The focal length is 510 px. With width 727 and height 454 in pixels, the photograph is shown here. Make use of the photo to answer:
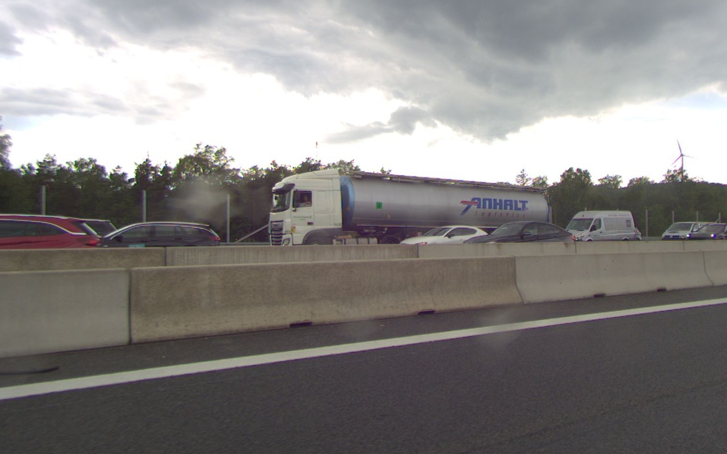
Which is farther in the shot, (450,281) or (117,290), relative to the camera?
(450,281)

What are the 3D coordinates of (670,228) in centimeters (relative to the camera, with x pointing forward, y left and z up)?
(3642, -2247, -9)

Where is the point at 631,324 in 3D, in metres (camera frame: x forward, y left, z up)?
(6.91, -3.69, -1.29)

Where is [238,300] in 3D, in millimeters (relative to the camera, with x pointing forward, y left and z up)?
(6489, 1566, -884)

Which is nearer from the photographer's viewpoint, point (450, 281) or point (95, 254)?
point (450, 281)

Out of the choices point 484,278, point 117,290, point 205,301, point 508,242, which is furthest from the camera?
point 508,242

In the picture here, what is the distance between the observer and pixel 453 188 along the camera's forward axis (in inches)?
1027

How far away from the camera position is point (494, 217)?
89.6 ft

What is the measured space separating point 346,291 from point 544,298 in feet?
12.6

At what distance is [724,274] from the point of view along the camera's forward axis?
11.9 metres

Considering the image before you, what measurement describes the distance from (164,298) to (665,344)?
19.3ft

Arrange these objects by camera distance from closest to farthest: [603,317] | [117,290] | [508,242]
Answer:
1. [117,290]
2. [603,317]
3. [508,242]

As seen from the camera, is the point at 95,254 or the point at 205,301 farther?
the point at 95,254

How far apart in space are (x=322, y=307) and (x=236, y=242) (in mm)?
4549

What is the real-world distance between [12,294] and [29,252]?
4416mm

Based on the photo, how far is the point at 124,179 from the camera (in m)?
74.4

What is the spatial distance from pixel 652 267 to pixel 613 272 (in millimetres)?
1373

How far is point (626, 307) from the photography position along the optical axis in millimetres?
8274

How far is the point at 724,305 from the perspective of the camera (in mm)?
8651

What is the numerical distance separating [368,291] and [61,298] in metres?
3.76

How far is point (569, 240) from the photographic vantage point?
1585 centimetres

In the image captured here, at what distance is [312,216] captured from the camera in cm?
2212

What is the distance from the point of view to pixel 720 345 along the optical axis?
5928mm
